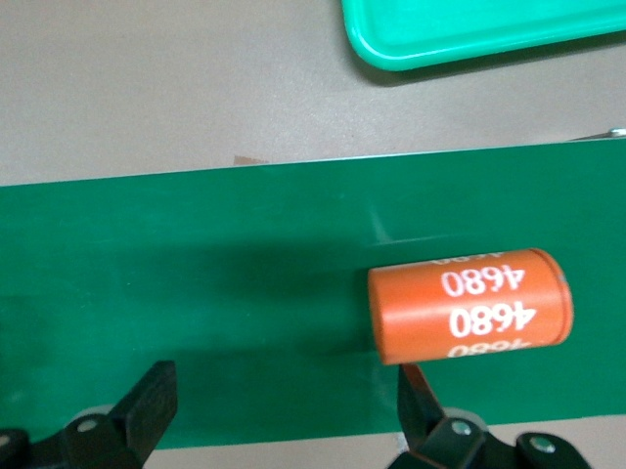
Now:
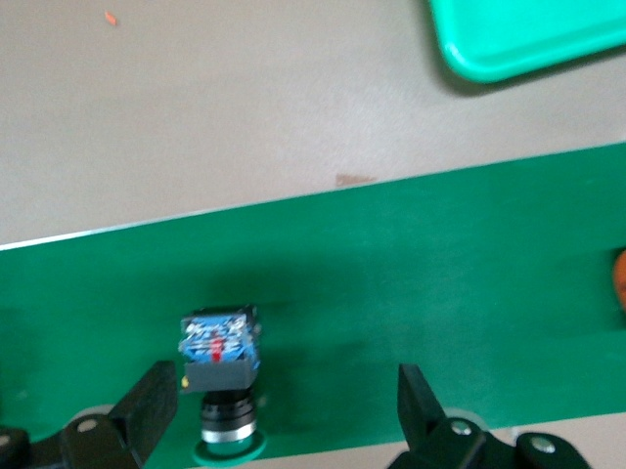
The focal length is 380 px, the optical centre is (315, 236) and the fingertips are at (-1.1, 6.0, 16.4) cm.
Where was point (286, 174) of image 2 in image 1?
[180, 150]
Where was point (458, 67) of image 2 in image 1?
[366, 53]
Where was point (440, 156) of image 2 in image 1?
[346, 145]
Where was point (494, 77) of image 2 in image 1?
[405, 66]
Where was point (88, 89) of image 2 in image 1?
out of view
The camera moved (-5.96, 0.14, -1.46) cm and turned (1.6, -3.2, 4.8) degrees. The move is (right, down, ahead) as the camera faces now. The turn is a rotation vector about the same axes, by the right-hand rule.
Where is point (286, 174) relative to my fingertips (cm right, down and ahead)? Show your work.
Match in image 1: (180, 150)
Lens distortion: small
Without the rotation = (180, 150) rotated by (-1.6, 3.2, -4.8) degrees = (198, 173)
Parallax in x = 198 - 286 = -88 px
Pixels from centre = 198 - 315 = -117 px
Depth = (focal length · move right - pixels from centre · move ahead) / parallax = (380 · (-5.96) - (-117) · (-1.46)) / (-88) = (-2264.8 - 170.82) / (-88) = -2435.62 / (-88) = 27.7 cm
Right of the camera = (x - centre x) · depth / focal length = (286 - 315) · 27.7 / 380 = -2.1 cm
Down from the camera = (y - centre y) · depth / focal length = (174 - 236) · 27.7 / 380 = -4.5 cm
Offset = (right, down, depth) - fingertips = (-2.1, -4.5, 27.7) - (-1.1, 6.0, 16.4) = (-1.0, -10.5, 11.3) cm
Between the fingers? no
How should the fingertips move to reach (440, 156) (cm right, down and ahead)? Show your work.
Match in image 1: (346, 145)
Lens distortion: small
Without the rotation = (346, 145) rotated by (-1.6, 3.2, -4.8) degrees = (360, 153)
Parallax in x = 360 - 440 = -80 px
Pixels from centre = 360 - 315 = 45 px
Depth = (focal length · move right - pixels from centre · move ahead) / parallax = (380 · (-5.96) - 45 · (-1.46)) / (-80) = (-2264.8 - (-65.7)) / (-80) = -2199.1 / (-80) = 27.5 cm
Right of the camera = (x - centre x) · depth / focal length = (440 - 315) · 27.5 / 380 = 9.0 cm
Down from the camera = (y - centre y) · depth / focal length = (156 - 236) · 27.5 / 380 = -5.8 cm
Offset = (right, down, depth) - fingertips = (9.0, -5.8, 27.5) - (-1.1, 6.0, 16.4) = (10.1, -11.8, 11.1) cm
Between the fingers? no
